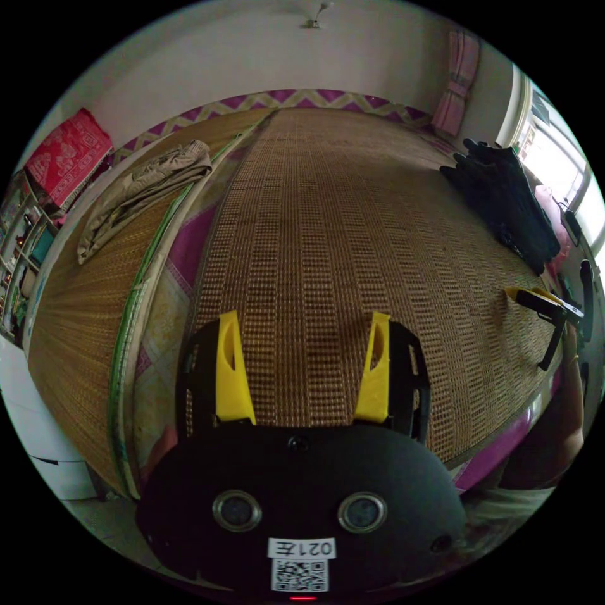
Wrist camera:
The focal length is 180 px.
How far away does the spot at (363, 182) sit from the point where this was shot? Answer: Around 26.2 centimeters.
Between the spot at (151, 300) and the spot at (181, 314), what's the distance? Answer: About 5.6 centimeters apart.
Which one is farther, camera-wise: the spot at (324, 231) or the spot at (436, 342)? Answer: The spot at (324, 231) is the farther one.
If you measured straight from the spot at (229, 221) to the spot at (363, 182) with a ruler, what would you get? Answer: About 23.1 centimeters, straight-line.
